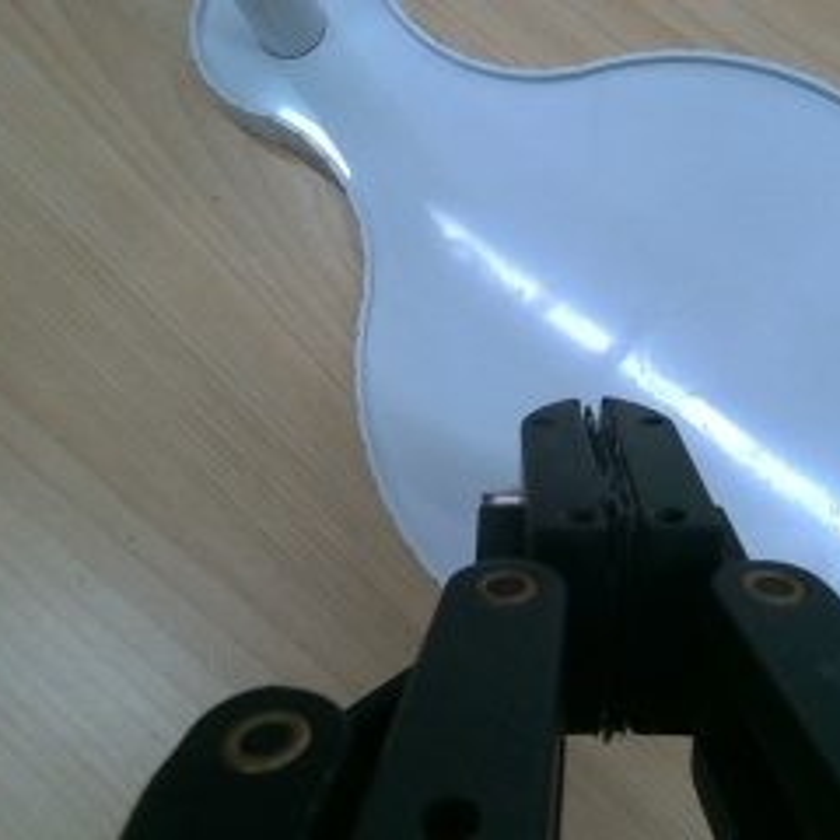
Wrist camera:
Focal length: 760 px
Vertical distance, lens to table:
8.3 inches
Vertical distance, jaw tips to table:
3.8 inches
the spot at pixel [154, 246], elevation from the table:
0.0 inches
